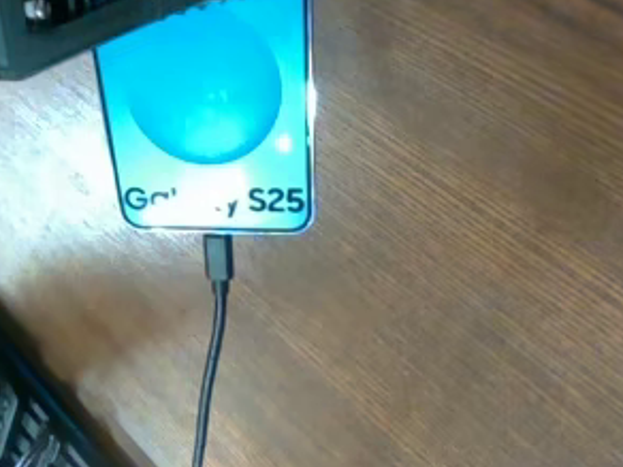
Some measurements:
(1) Which one is more in the foreground, point <598, 337> or point <135, 233>? Reply in plain English.
Solution: Looking at point <598, 337> and point <135, 233>, what sits nearer the lens is point <598, 337>.
(2) Report the depth value at point <321, 11>. Use meters. Reply in plain English.
Solution: Measured from the camera, point <321, 11> is 0.308 metres away.
(3) Which is closer: point <374, 246>, point <229, 178>? Reply in plain English.
Solution: Of point <374, 246> and point <229, 178>, the shallower in depth is point <229, 178>.
(4) Tell me how far it is between point <391, 107> and point <321, 11>. Use meters. Reply in plain English.
Solution: distance from point <391, 107> to point <321, 11> is roughly 0.054 metres
